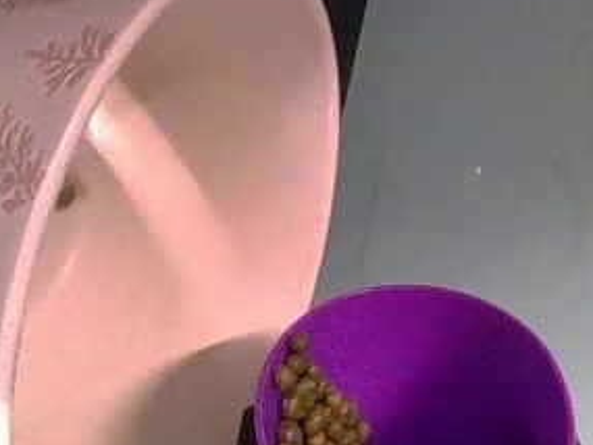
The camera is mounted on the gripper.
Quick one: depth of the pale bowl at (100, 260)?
23.5 cm
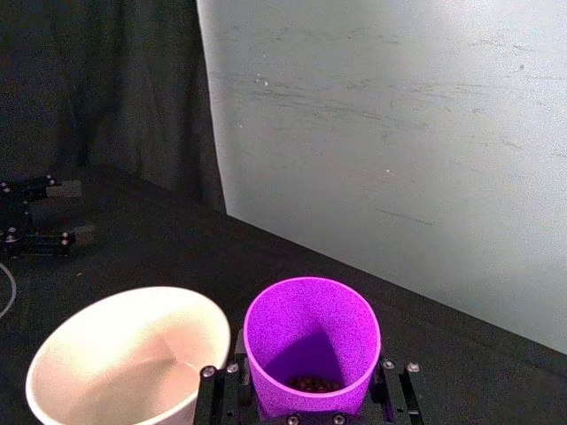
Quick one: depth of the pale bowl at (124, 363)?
30.3 cm
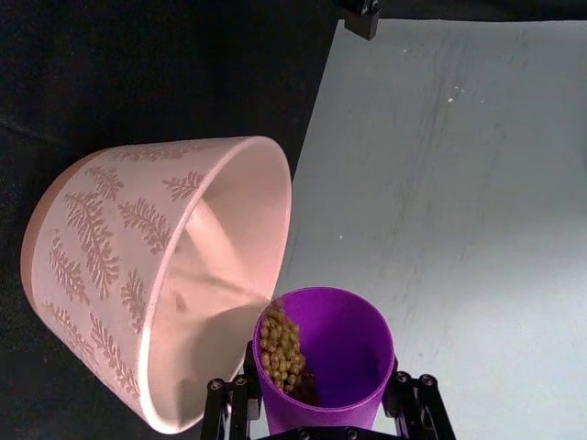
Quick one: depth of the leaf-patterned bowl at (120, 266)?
11.5 cm
